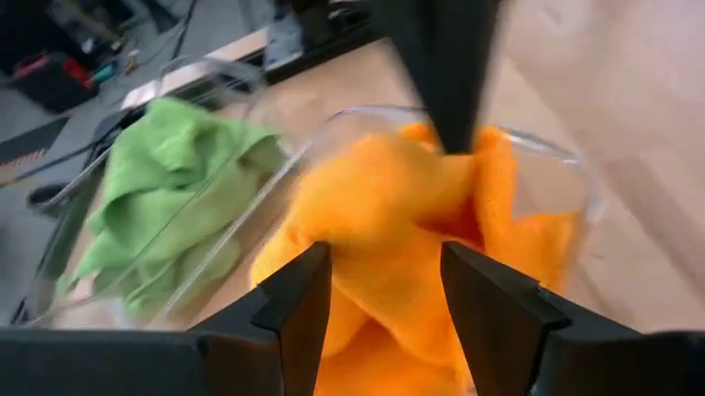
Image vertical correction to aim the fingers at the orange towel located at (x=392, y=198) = up
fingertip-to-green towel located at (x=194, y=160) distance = 9.5 inches
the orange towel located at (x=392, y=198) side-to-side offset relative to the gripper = 0.1 inches to the right
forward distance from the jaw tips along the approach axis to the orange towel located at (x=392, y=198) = 0.8 inches
